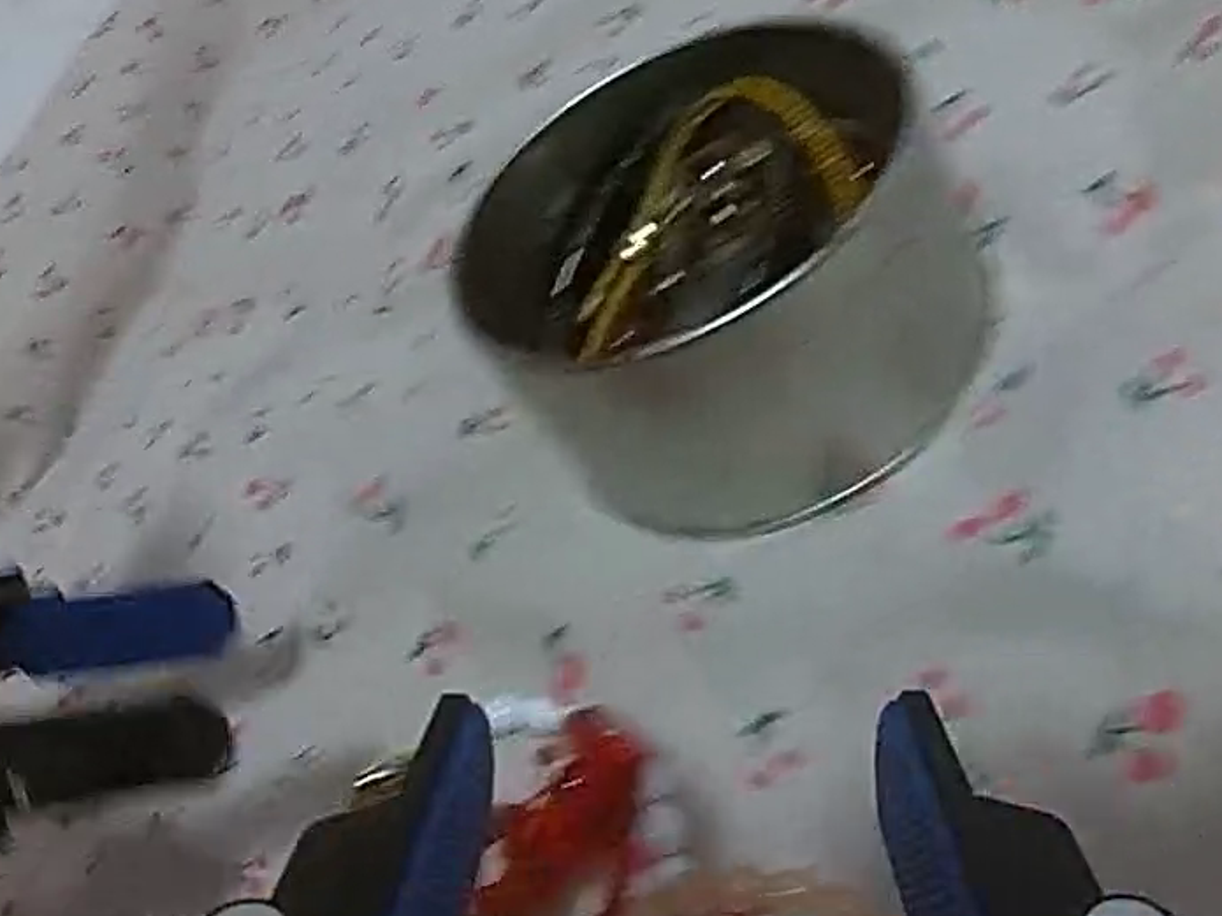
Can you estimate how wide the tin actually is? About 8.3 cm.
Estimate the distance from the camera to the tin. About 18.1 cm.
